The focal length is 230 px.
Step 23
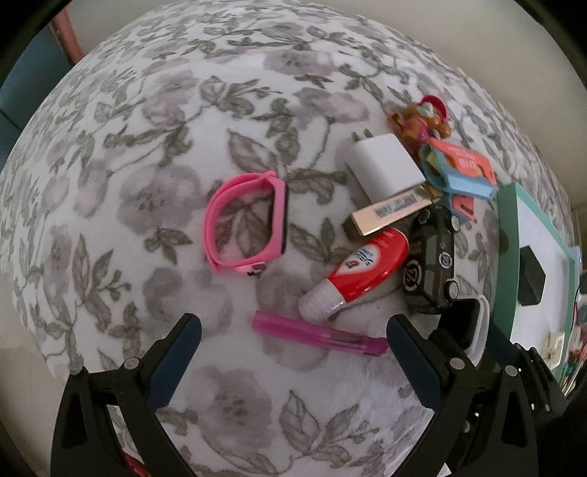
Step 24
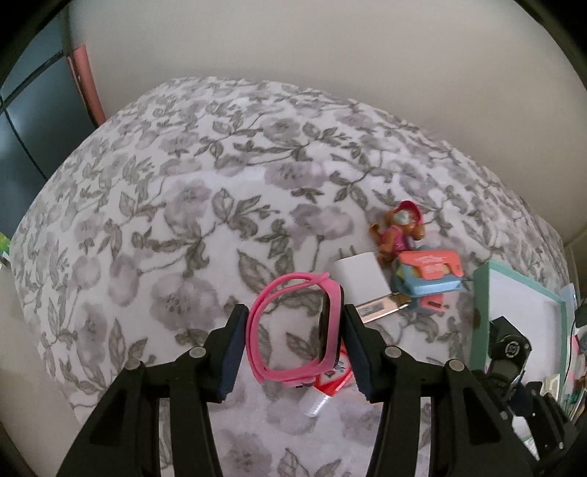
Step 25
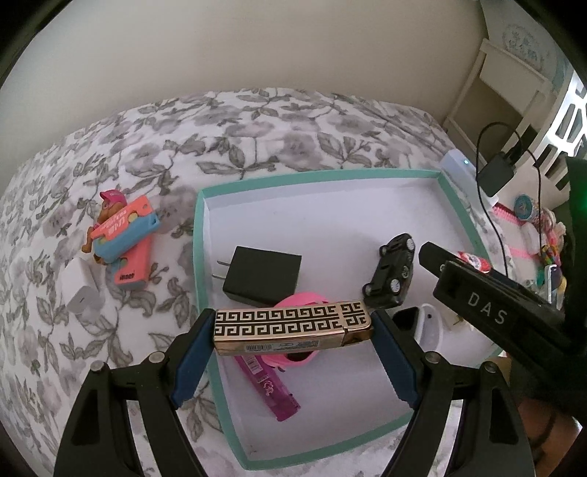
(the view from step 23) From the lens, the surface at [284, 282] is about 13.5 cm away.
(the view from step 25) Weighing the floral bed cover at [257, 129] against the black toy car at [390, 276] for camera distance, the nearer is the black toy car.
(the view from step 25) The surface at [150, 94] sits 31.9 cm from the camera.
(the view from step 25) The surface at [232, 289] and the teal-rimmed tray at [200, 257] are 4.0 cm apart.
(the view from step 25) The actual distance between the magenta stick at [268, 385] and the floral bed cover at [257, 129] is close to 30.0 cm.
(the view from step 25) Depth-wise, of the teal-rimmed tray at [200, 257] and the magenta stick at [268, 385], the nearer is the magenta stick.
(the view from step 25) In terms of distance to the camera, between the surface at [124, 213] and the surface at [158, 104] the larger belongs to the surface at [158, 104].
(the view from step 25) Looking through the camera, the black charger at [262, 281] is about 15.6 cm away.
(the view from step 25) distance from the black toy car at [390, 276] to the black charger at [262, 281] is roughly 9.6 cm
